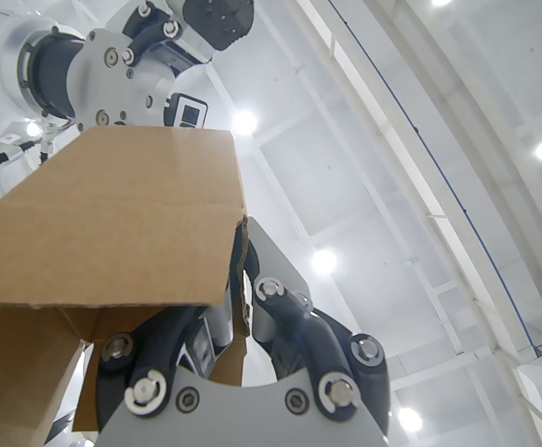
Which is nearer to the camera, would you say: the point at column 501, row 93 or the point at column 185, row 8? point at column 185, row 8
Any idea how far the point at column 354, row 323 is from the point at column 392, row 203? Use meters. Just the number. 3.66
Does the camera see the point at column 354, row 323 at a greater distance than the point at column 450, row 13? yes
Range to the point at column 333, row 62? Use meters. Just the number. 5.95
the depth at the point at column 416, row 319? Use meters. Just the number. 7.30
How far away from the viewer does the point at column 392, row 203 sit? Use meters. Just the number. 7.10
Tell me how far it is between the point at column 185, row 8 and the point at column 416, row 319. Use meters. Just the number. 8.64
